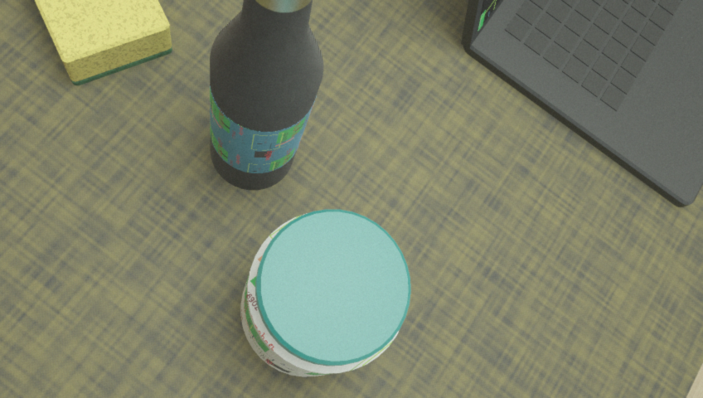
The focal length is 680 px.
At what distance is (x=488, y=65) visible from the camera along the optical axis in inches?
21.21

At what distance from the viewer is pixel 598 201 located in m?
0.532

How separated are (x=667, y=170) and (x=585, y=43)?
122 millimetres

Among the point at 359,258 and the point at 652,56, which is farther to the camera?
the point at 652,56

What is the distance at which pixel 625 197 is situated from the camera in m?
0.538

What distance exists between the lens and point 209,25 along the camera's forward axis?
50.8 centimetres

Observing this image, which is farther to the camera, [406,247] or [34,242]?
[406,247]

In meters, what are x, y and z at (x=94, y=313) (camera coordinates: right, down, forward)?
(-0.166, 0.074, 0.438)

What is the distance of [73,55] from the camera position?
0.441 metres

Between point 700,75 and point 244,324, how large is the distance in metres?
0.429

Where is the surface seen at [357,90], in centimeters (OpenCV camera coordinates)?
(0.5, -8.3, 51.7)

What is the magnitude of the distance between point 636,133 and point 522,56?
0.359 ft

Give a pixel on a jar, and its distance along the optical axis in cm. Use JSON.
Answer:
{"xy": [325, 293], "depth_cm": 35.0}

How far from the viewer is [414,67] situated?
0.532m

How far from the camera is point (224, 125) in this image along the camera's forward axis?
38.5 centimetres

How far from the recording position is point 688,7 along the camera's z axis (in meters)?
0.587

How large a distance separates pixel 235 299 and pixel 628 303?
0.294 meters

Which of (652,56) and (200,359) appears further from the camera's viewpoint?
(652,56)
